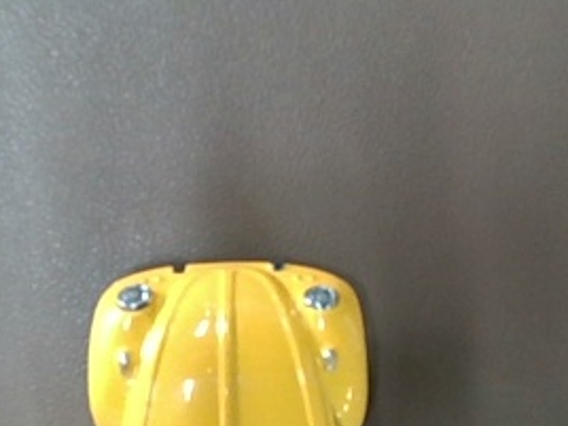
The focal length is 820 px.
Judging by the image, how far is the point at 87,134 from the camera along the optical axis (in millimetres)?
147

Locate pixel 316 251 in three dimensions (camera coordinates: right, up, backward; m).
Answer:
(0.006, -0.007, -0.150)

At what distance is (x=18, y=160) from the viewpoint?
0.481 feet

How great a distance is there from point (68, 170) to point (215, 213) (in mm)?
27

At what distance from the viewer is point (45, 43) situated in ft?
0.477

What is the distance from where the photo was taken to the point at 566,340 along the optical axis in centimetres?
15.3

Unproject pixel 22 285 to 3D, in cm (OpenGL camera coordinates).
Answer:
(-4.7, -1.3, -14.8)

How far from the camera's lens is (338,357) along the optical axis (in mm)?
139

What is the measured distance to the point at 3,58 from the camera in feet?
0.477

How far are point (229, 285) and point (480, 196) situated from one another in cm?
4.9

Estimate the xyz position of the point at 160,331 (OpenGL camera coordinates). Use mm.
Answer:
(-20, -20, -134)

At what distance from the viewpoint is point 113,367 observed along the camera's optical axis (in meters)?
0.137

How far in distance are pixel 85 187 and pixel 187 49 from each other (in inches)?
1.19

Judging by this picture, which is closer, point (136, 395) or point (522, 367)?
point (136, 395)

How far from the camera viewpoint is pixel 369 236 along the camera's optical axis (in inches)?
5.91

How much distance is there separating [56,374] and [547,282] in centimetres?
9.3

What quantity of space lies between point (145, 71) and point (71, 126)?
16 mm

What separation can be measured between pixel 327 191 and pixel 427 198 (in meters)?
0.018

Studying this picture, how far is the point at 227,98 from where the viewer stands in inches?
5.81
